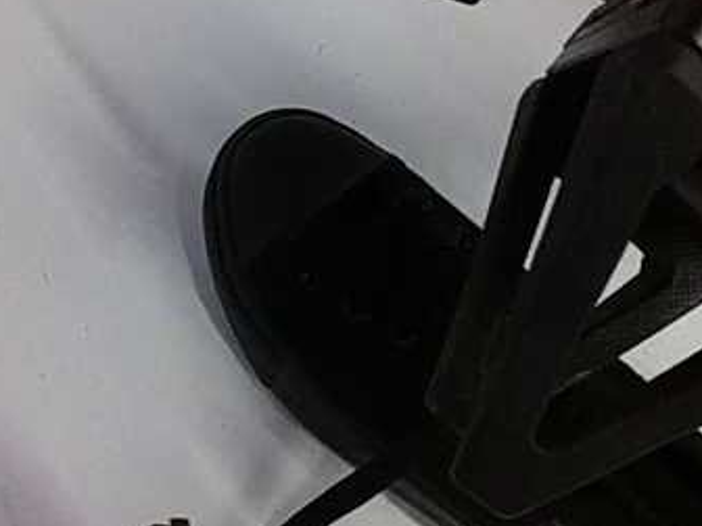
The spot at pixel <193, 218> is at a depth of 27.6 centimeters.
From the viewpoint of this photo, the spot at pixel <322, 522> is 21.7 centimeters away.
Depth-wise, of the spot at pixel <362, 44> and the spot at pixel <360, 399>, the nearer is the spot at pixel <360, 399>.
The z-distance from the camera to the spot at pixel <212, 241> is 24.2 centimeters.
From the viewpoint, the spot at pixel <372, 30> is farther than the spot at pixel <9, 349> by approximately 11.2 centimeters.
